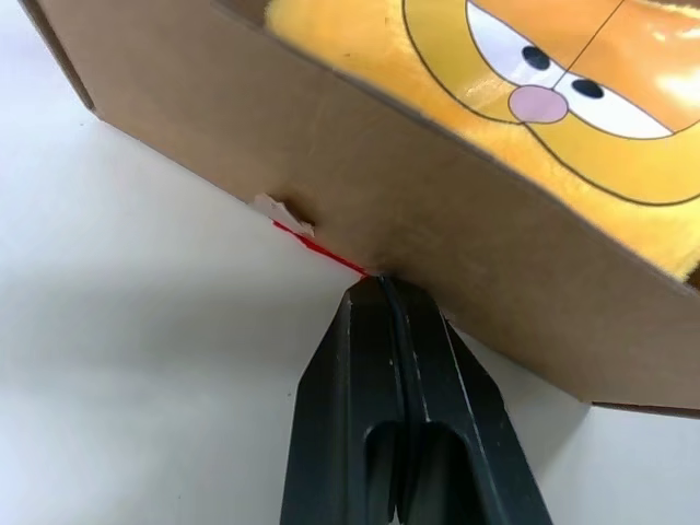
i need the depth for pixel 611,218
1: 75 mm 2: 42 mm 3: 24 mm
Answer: 1
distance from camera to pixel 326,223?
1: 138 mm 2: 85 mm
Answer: 2
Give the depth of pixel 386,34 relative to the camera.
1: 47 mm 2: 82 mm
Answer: 2
